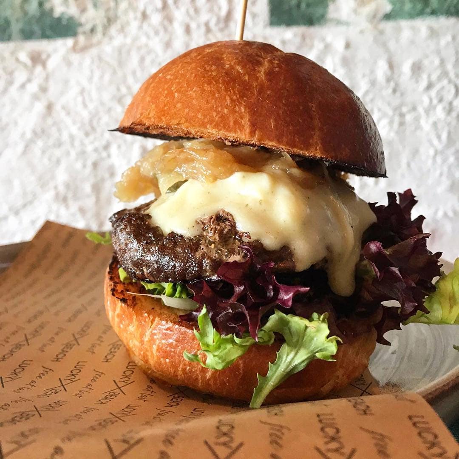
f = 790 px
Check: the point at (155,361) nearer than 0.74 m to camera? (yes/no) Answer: yes
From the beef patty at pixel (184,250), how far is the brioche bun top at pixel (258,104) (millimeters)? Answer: about 62 mm
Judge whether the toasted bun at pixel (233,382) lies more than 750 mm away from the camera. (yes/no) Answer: no
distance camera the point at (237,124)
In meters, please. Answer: about 0.298 m
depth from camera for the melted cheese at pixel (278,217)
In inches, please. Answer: about 11.8 in
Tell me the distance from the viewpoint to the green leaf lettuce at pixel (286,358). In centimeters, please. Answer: about 29.3 cm
